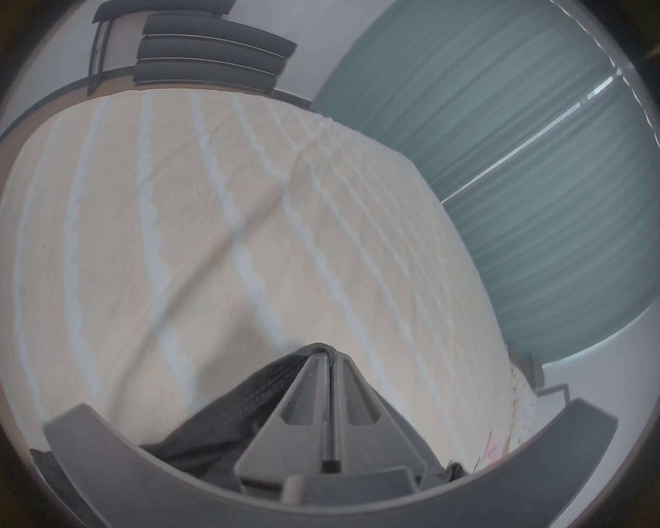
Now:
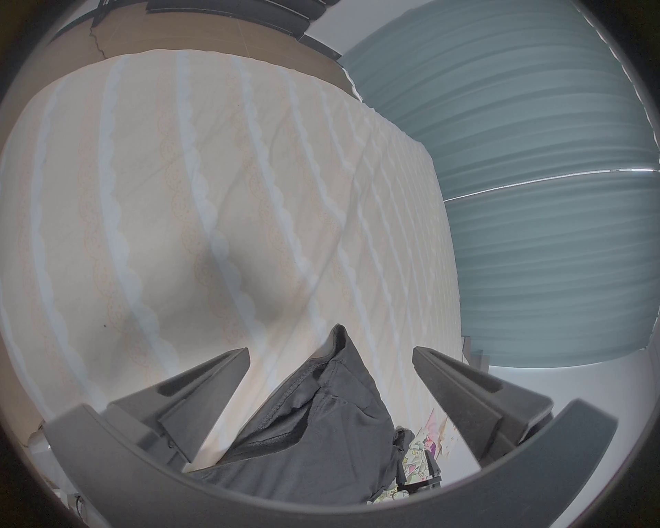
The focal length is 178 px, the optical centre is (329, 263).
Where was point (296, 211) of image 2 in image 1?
[230, 173]
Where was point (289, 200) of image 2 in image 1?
[224, 166]
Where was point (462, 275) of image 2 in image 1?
[485, 276]
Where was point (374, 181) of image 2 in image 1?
[335, 163]
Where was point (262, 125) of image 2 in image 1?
[206, 122]
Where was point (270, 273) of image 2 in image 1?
[188, 216]
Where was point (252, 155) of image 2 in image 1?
[193, 139]
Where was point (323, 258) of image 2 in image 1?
[261, 211]
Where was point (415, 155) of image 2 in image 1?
[391, 158]
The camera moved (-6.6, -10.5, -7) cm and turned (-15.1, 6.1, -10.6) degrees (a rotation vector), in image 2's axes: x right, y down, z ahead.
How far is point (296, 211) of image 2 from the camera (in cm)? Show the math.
Match in image 1: (230, 173)
Lens distortion: too large to triangulate
Depth by eye ≈ 19.9 cm
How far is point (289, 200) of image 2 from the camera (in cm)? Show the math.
Match in image 1: (224, 166)
Lens distortion: too large to triangulate
Depth by eye ≈ 19.4 cm
